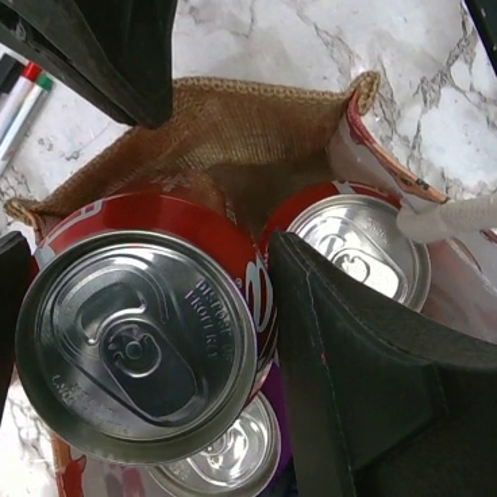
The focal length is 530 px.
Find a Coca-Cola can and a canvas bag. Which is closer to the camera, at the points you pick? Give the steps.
Coca-Cola can: at (147, 324), depth ≈ 11.4 cm
Canvas bag: at (265, 139), depth ≈ 24.4 cm
Comparison: 11.4 < 24.4
Closer to the camera: Coca-Cola can
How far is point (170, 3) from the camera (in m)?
0.153
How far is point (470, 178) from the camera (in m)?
0.290
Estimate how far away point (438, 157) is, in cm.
29.4
